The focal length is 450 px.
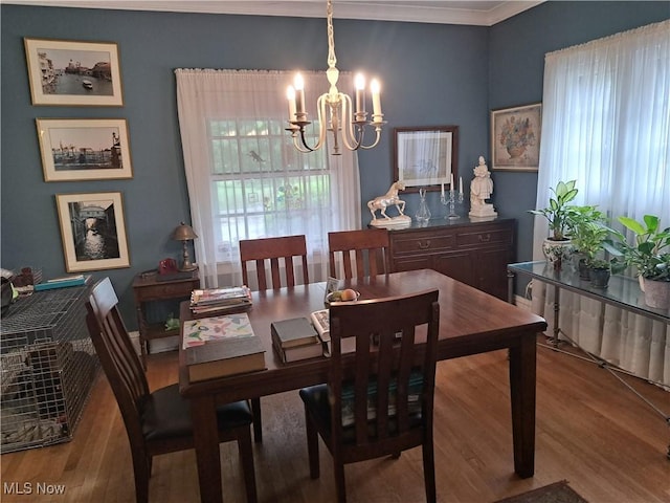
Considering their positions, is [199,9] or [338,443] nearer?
[338,443]

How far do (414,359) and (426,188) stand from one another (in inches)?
107

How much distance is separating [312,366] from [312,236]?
2306 millimetres

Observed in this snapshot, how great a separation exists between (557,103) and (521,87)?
52 centimetres

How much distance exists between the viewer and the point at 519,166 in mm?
3852

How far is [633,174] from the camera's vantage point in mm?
2830

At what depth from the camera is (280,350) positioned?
160 cm

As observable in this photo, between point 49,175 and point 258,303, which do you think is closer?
point 258,303

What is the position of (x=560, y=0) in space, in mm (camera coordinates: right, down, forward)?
(1651, -1835, 3273)

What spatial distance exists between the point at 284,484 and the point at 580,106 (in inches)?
120

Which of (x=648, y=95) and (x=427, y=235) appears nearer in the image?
(x=648, y=95)

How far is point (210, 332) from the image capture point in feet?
5.85

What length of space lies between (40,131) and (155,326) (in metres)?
1.61

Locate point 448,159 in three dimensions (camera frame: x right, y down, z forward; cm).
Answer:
(106, -85, 416)

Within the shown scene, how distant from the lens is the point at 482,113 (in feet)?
13.7

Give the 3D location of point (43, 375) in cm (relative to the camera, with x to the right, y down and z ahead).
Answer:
(-160, 68, 245)

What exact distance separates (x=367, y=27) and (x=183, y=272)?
2507mm

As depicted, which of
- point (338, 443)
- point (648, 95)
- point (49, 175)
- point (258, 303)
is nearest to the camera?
point (338, 443)

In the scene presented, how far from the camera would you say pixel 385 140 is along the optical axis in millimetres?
3938

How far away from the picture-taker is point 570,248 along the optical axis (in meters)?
2.86

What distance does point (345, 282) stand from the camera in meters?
2.48

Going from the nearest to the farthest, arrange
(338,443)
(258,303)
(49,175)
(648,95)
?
(338,443) < (258,303) < (648,95) < (49,175)

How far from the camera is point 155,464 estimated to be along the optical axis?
2.21m
